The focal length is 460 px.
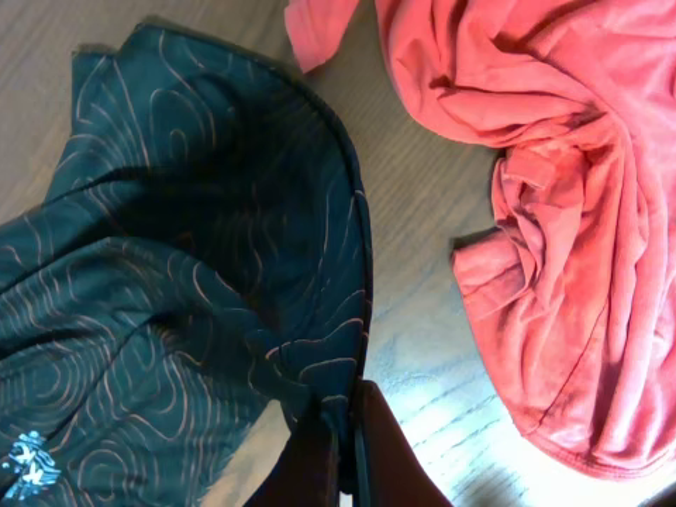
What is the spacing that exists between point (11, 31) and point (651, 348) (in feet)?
1.77

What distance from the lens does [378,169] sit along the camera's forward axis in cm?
32.3

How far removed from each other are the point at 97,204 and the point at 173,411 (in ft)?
0.56

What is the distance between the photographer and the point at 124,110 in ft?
1.11

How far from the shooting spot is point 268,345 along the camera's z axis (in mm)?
329

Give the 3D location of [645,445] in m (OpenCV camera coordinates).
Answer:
(0.196, 0.122, 0.285)

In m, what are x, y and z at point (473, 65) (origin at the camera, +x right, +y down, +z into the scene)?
(0.082, -0.114, 0.274)

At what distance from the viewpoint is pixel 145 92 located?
33.5 centimetres

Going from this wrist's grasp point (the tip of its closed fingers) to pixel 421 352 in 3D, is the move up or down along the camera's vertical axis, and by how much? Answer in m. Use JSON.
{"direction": "down", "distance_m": 0.038}

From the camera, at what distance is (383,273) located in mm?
331

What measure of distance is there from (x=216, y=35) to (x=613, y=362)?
0.36 meters

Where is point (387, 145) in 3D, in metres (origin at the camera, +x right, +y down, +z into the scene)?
(0.035, -0.075, 0.319)

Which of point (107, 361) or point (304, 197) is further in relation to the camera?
point (107, 361)

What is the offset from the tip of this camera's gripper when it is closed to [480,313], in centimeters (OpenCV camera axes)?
(9.6, 0.6, 21.4)

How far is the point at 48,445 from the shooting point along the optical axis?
378mm

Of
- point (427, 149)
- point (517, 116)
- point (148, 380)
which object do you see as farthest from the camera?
point (148, 380)

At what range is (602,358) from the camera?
0.29 m

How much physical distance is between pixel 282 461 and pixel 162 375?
0.32 meters

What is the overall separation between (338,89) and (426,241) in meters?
0.12

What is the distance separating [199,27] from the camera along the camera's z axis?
0.34 meters

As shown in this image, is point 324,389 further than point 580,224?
No

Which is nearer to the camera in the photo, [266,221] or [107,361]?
[266,221]

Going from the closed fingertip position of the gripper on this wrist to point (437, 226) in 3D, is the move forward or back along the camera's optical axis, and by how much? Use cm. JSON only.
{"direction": "forward", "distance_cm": 22.3}

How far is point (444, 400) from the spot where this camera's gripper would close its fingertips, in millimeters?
260

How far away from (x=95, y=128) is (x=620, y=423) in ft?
1.38

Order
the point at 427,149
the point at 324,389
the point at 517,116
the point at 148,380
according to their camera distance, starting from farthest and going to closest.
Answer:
the point at 148,380 → the point at 427,149 → the point at 517,116 → the point at 324,389

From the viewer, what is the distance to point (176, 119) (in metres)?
0.33
